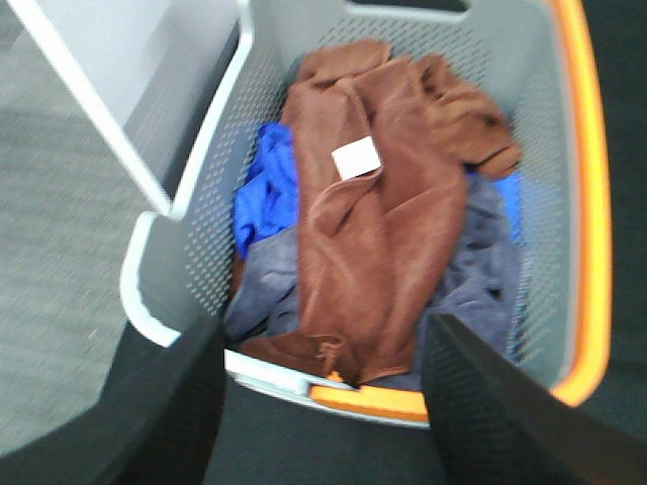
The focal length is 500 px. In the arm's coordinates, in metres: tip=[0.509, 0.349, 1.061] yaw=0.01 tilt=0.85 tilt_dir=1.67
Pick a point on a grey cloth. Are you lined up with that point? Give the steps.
Grey cloth: at (477, 290)
Spot straight below the gripper: (353, 446)
Gap right in the picture ≈ 0.098 m
Gap up in the picture ≈ 0.100 m
Picture right, in the arm's axes = (cos(yaw), sin(yaw)) = (cos(0.01), sin(0.01)) = (1.000, 0.010)
Picture up, in the arm's axes = (-sin(yaw), cos(yaw)) = (-0.010, 1.000)
Move = gap right · picture right + gap up · picture up = 0.098 · (1.000, 0.010) + 0.100 · (-0.010, 1.000) = (0.097, 0.101) m
New position = tip + move = (0.509, 0.349) + (0.097, 0.101) = (0.606, 0.450) m
Length of the move = √(0.097² + 0.101²) = 0.140 m
Lined up (within 0.02 m)? 0.140 ≥ 0.02, so no
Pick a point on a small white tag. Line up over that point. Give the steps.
Small white tag: at (356, 159)
Spot straight below the gripper: (353, 446)
Gap right in the picture ≈ 0.010 m
Gap up in the picture ≈ 0.204 m
Picture right, in the arm's axes = (cos(yaw), sin(yaw)) = (cos(0.01), sin(0.01)) = (1.000, 0.010)
Picture up, in the arm's axes = (-sin(yaw), cos(yaw)) = (-0.010, 1.000)
Move = gap right · picture right + gap up · picture up = 0.010 · (1.000, 0.010) + 0.204 · (-0.010, 1.000) = (0.008, 0.204) m
New position = tip + move = (0.509, 0.349) + (0.008, 0.204) = (0.517, 0.553) m
Length of the move = √(0.008² + 0.204²) = 0.204 m
Lined up before moving (within 0.02 m)? 0.204 ≥ 0.02, so no
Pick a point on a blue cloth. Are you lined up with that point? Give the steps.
Blue cloth: at (266, 202)
Spot straight below the gripper: (353, 446)
Gap right in the picture ≈ -0.071 m
Gap up in the picture ≈ 0.193 m
Picture right, in the arm's axes = (cos(yaw), sin(yaw)) = (cos(0.01), sin(0.01)) = (1.000, 0.010)
Picture up, in the arm's axes = (-sin(yaw), cos(yaw)) = (-0.010, 1.000)
Move = gap right · picture right + gap up · picture up = -0.071 · (1.000, 0.010) + 0.193 · (-0.010, 1.000) = (-0.073, 0.192) m
New position = tip + move = (0.509, 0.349) + (-0.073, 0.192) = (0.436, 0.541) m
Length of the move = √((-0.073)² + 0.192²) = 0.205 m
Lined up (within 0.02 m)? 0.205 ≥ 0.02, so no
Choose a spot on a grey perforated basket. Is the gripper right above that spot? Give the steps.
Grey perforated basket: at (501, 44)
Spot straight below the gripper: (353, 446)
Gap right in the picture ≈ 0.150 m
Gap up in the picture ≈ 0.340 m
Picture right, in the arm's axes = (cos(yaw), sin(yaw)) = (cos(0.01), sin(0.01)) = (1.000, 0.010)
Picture up, in the arm's axes = (-sin(yaw), cos(yaw)) = (-0.010, 1.000)
Move = gap right · picture right + gap up · picture up = 0.150 · (1.000, 0.010) + 0.340 · (-0.010, 1.000) = (0.147, 0.342) m
New position = tip + move = (0.509, 0.349) + (0.147, 0.342) = (0.656, 0.691) m
Length of the move = √(0.147² + 0.342²) = 0.372 m
Lined up (within 0.02 m)? 0.372 ≥ 0.02, so no
